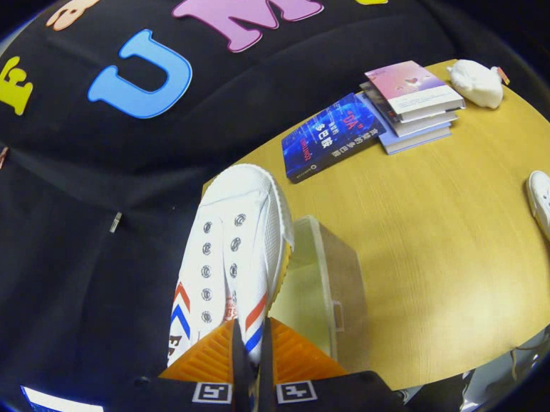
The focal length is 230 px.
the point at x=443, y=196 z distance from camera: 33.9 centimetres
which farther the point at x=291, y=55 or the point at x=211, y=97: the point at x=211, y=97
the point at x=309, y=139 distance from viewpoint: 57.1 centimetres
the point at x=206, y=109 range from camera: 70.2 centimetres
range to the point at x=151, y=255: 97.1 centimetres
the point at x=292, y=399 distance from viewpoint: 5.1 centimetres
